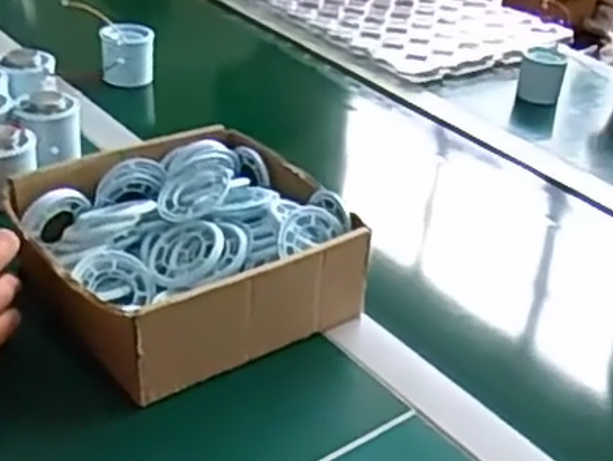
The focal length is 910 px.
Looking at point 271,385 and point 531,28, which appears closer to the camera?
point 271,385

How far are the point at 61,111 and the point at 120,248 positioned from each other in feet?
0.716

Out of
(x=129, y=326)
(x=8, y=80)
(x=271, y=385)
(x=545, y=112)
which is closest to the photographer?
(x=129, y=326)

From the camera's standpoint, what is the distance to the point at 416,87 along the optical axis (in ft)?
3.565

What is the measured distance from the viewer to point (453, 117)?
104.7 cm

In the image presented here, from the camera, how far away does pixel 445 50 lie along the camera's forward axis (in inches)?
45.64

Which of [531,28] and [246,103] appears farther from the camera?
[246,103]

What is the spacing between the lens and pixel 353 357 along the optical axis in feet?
2.069

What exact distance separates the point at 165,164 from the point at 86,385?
209mm

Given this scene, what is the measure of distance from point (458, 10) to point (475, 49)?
0.569 ft

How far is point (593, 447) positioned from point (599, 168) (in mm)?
413

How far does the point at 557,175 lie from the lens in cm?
94.2

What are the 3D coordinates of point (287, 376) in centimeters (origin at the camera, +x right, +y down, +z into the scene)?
(-1.3, 9.9, 62.3)

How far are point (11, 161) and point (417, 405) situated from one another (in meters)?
0.392

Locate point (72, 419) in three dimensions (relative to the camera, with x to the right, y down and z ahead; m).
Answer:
(-0.143, 0.116, 0.572)

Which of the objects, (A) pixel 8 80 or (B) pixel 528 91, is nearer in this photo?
(A) pixel 8 80

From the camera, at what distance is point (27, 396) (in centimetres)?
57.4

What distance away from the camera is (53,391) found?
22.77 inches

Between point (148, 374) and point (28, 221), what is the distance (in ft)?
0.580

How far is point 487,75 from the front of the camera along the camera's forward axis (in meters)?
1.159

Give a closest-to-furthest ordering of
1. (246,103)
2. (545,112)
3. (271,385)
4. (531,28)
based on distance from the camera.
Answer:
(271,385), (545,112), (531,28), (246,103)

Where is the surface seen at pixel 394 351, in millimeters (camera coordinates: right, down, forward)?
(62, 85, 639)

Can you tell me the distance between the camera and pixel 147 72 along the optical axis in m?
1.026
